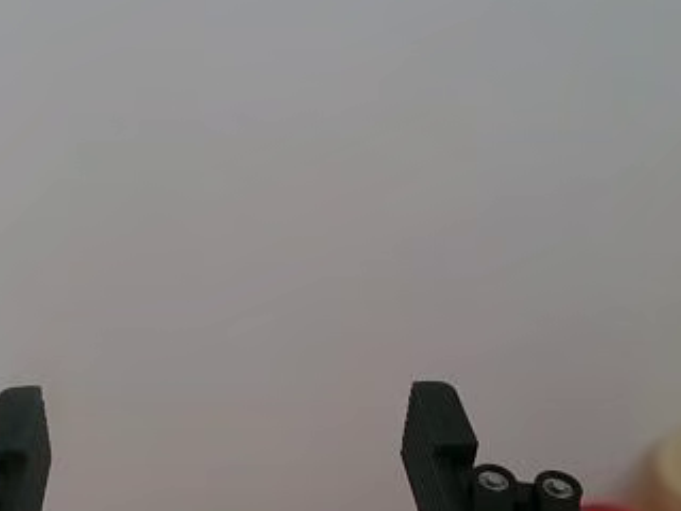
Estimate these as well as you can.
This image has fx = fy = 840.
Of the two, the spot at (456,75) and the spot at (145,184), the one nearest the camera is the spot at (145,184).
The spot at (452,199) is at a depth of 381 mm.
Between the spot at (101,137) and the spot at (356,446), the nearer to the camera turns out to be the spot at (101,137).
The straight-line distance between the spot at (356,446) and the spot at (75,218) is 162 mm.
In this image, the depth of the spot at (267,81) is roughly 318 mm.
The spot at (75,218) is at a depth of 278 mm.
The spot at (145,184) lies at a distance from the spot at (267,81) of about 62 mm.
